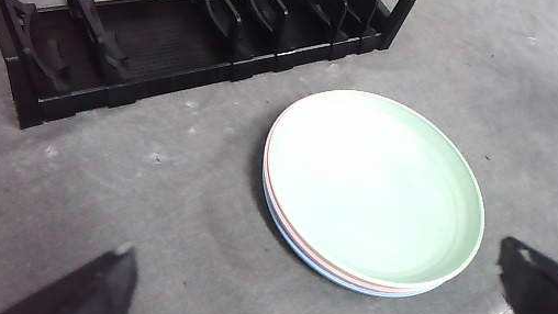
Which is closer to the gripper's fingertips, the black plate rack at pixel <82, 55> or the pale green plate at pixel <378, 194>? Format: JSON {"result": "pale green plate"}
